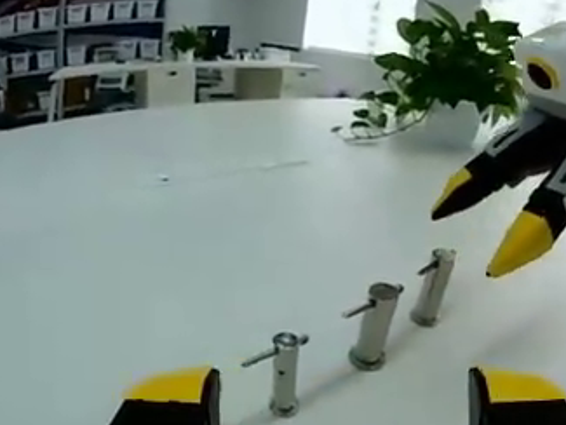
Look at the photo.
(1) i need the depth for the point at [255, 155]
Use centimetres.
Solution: about 65.5 centimetres
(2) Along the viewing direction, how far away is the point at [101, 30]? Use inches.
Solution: about 160.7 inches
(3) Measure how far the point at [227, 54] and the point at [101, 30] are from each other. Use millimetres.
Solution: about 2096 millimetres
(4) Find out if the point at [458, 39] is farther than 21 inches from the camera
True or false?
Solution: true
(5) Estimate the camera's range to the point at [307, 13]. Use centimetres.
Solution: about 395.2 centimetres
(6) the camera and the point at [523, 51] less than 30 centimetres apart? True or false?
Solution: true
